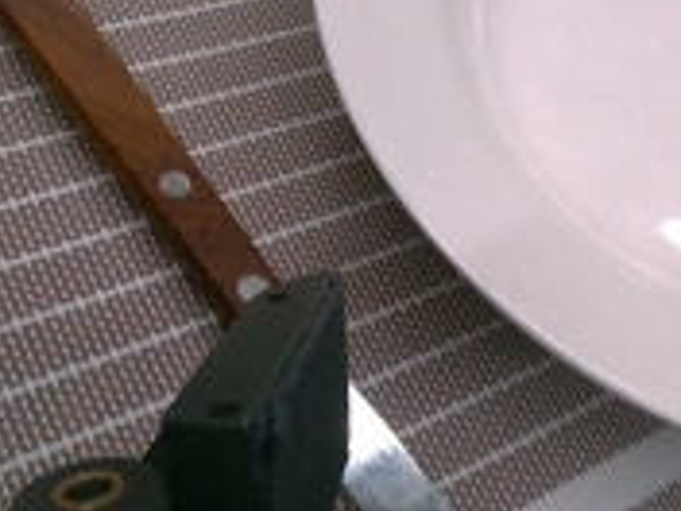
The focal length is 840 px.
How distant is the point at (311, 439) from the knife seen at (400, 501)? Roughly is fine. 8 centimetres
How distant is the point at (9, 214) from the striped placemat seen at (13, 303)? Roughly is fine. 2 centimetres
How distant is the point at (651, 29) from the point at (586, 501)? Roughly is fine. 13 centimetres
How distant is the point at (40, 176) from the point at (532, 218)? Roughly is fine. 10 centimetres
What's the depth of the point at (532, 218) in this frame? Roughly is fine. 16 centimetres
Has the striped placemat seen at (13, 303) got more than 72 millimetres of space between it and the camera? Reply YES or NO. YES
